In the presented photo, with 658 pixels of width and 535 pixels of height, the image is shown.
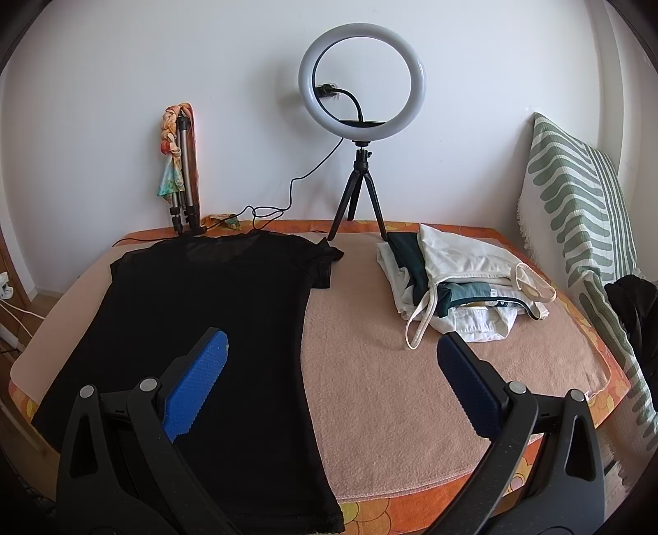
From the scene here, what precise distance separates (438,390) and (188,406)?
26.4cm

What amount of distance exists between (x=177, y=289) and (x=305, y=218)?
381 millimetres

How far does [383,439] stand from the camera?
7.65 inches

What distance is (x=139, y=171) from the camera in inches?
21.36

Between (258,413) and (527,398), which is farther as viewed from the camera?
(258,413)

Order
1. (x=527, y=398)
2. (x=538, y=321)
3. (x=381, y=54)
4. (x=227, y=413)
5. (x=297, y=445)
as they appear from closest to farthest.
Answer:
(x=527, y=398)
(x=297, y=445)
(x=227, y=413)
(x=538, y=321)
(x=381, y=54)

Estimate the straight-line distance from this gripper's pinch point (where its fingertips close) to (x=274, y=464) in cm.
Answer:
16.2

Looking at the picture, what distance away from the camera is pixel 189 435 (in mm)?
175

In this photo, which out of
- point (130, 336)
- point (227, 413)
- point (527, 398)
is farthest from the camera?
point (130, 336)

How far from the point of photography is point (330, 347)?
301 mm

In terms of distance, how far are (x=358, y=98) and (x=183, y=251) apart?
53.0cm

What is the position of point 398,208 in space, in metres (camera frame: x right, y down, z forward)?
(0.184, -0.134, 0.661)

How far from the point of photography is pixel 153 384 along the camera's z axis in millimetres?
60

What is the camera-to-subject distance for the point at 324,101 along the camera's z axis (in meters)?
0.498

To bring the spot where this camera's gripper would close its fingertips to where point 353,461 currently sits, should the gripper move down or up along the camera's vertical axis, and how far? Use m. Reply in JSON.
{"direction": "down", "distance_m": 0.149}

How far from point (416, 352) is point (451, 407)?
0.088 metres

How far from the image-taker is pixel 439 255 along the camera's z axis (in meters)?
0.370

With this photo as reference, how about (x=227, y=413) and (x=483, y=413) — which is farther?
(x=227, y=413)

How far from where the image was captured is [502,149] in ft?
1.847

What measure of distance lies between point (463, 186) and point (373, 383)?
60.5cm

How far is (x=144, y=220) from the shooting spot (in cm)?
62.4

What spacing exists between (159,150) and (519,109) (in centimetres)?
103.2

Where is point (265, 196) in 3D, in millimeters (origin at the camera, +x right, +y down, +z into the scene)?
(-168, -158, 623)

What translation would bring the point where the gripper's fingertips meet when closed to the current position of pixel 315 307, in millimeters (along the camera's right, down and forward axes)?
(-23, 35, 234)

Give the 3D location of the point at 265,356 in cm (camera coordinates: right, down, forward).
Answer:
(-7.7, 11.6, 27.8)

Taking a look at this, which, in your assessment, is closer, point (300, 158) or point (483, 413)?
point (483, 413)

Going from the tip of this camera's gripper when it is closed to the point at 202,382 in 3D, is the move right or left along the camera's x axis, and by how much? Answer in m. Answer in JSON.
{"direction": "left", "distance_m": 0.049}
